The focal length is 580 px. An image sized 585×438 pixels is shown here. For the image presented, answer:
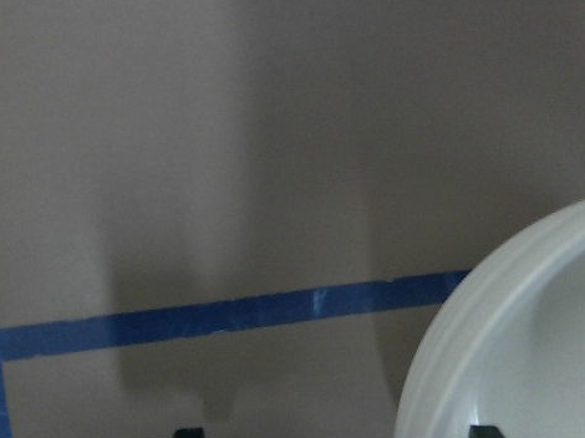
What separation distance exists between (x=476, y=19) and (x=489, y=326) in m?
0.091

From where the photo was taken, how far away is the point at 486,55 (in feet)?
0.578

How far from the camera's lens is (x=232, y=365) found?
0.177 m

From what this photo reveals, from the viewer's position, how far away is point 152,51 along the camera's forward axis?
6.52 inches

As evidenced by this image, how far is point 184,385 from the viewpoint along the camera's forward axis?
17.6 centimetres

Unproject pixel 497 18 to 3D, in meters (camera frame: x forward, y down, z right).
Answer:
(0.176, -0.060, 0.061)

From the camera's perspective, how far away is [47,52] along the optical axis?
16.2 centimetres

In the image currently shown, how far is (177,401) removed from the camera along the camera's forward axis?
0.176 metres

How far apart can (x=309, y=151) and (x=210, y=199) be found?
0.033m

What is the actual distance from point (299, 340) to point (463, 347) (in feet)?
0.162

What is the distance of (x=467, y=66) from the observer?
0.576 ft

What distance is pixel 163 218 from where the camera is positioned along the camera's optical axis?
17.0 cm

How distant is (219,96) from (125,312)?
0.070 m

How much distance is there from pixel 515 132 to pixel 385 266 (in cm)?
5.8

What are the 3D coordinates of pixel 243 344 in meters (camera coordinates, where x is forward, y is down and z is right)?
(0.177, 0.039, -0.015)

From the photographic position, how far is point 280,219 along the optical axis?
6.85 inches

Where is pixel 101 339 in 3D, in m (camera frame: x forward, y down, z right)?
(0.171, 0.036, -0.057)

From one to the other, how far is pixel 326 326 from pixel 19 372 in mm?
93
